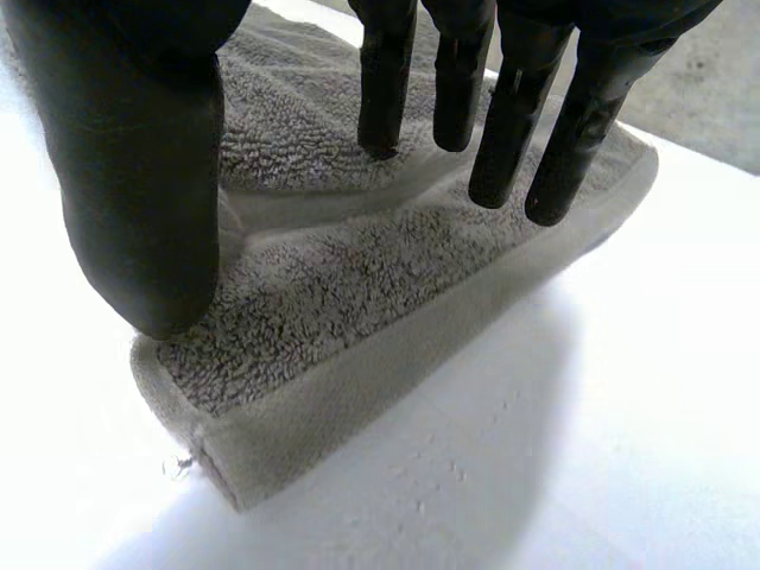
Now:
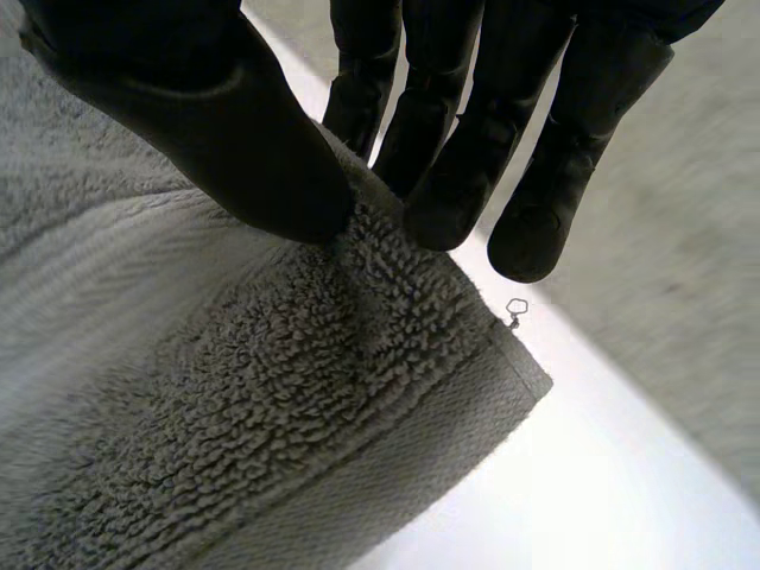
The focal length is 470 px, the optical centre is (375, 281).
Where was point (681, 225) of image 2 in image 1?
out of view
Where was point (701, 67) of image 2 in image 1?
out of view
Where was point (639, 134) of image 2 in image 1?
out of view
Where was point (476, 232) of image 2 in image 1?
[657, 136]
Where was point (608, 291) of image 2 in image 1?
out of view
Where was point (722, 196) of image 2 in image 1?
out of view
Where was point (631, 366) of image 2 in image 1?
out of view
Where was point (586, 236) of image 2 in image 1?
out of view
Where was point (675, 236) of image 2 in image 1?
out of view
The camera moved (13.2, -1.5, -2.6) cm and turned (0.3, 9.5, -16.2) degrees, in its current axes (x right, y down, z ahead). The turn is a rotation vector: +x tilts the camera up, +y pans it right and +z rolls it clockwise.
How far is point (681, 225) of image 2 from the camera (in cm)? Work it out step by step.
Match in image 1: out of view, so can't triangulate
Depth ~ 48.3 cm
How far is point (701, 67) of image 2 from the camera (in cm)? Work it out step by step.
Match in image 1: out of view, so can't triangulate
Depth ~ 45.1 cm
